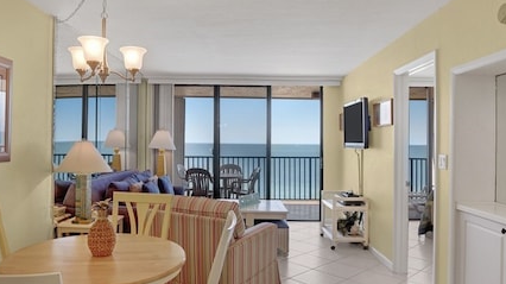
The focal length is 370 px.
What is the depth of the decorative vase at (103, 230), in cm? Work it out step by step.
Opposite edges: (101, 203), (101, 257)
Actual size ≈ 27.5 cm
Size in pixels = 257 − 203 = 54 px
Distance = focal length × actual size ÷ size in pixels = 370 × 27.5 ÷ 54 = 188.4 cm
